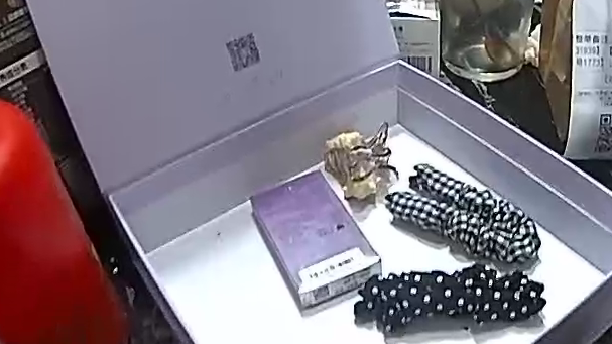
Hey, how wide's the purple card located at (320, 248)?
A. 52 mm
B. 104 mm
A
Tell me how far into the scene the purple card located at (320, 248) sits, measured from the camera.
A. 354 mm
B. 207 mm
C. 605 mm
A
